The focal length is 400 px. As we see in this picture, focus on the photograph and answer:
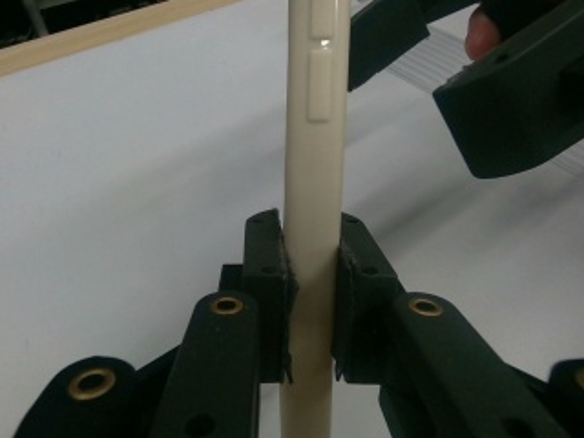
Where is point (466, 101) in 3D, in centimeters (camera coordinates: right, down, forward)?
(3.2, -2.2, 7.5)

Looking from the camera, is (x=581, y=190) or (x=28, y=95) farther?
(x=28, y=95)

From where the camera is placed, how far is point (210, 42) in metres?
0.354

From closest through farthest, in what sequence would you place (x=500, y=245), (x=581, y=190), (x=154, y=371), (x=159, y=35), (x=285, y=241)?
1. (x=154, y=371)
2. (x=285, y=241)
3. (x=500, y=245)
4. (x=581, y=190)
5. (x=159, y=35)

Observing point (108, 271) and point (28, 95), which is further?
point (28, 95)

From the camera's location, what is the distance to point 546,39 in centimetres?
7.1

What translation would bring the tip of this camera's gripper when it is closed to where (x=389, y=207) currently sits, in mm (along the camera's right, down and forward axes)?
(55, -15, 125)

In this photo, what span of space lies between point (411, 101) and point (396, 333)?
0.888ft

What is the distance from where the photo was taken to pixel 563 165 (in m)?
0.271

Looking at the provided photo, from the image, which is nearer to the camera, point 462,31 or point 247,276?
point 247,276

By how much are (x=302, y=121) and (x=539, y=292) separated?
0.604 ft

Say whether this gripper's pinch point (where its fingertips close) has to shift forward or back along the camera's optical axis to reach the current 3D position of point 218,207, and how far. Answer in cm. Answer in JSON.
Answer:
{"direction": "forward", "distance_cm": 11.8}

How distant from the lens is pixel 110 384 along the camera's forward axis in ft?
0.191

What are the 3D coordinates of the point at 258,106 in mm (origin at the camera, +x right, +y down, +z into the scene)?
(-26, -84, 296)

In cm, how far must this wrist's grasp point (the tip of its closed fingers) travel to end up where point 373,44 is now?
9.7

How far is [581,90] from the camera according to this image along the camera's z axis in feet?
0.244

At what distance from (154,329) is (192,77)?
216mm

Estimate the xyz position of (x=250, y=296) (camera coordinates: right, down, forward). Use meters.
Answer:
(-0.008, 0.015, 0.078)

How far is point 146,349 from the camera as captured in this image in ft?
0.579

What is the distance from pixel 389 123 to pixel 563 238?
129 mm

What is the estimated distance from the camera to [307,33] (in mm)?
80

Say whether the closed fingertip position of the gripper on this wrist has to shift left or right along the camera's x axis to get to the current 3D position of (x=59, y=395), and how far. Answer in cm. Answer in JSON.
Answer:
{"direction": "left", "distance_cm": 3.6}

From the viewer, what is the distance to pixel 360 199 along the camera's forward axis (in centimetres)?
24.2

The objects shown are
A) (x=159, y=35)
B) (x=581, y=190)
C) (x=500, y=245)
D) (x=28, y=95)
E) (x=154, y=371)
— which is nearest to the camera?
(x=154, y=371)

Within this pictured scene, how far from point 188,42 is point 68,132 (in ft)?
0.475

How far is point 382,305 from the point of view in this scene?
81 mm

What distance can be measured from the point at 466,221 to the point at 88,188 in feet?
0.744
